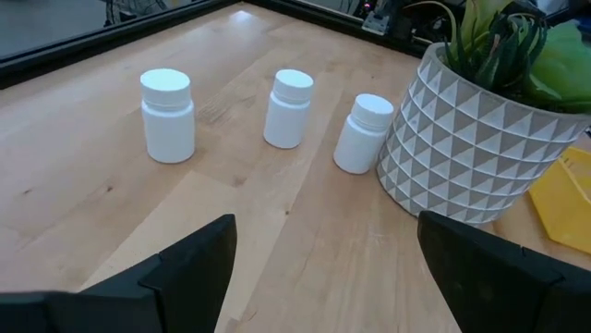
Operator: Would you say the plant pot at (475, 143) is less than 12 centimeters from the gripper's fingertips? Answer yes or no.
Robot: no
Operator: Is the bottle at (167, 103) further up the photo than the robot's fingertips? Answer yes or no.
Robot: yes
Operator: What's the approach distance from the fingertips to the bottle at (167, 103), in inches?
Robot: about 5.1 inches
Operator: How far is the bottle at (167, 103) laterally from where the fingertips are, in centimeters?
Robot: 10.8 centimeters to the left
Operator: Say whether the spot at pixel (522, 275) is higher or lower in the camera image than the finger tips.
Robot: lower
